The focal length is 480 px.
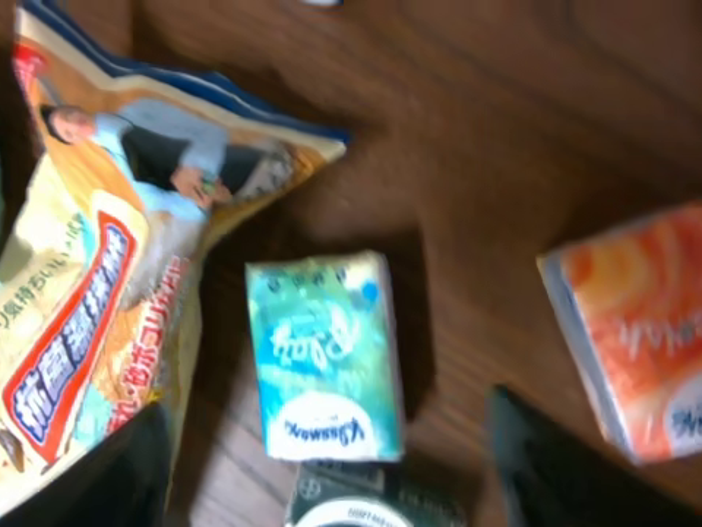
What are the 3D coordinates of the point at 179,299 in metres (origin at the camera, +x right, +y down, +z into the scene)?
(-0.053, 0.011, 0.143)

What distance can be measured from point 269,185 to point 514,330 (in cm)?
10.9

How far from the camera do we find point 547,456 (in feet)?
0.23

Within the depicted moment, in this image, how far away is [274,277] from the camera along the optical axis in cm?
17.0

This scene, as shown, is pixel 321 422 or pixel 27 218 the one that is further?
pixel 27 218

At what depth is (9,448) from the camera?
0.16 metres

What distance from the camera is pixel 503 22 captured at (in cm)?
18.8

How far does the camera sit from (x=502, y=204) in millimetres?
189

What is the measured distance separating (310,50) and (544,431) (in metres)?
0.17

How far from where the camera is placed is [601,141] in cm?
18.4

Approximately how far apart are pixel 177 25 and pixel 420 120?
116 millimetres

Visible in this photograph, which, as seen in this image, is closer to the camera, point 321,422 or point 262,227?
point 321,422

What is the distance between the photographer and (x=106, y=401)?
14.5cm

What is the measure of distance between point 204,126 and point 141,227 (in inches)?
1.66

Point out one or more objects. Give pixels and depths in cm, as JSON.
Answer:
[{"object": "teal tissue pack", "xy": [323, 359], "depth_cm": 16.7}, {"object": "orange packet", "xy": [664, 344], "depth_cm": 15.6}, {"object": "round tin", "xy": [372, 502], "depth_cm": 17.3}, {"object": "tabletop", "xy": [481, 133], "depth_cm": 19.0}, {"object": "snack bag", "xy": [73, 294], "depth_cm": 17.1}]

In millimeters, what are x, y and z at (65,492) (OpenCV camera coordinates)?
(-38, 30, 60)

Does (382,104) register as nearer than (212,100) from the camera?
No

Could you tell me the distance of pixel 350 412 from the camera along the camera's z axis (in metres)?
0.17
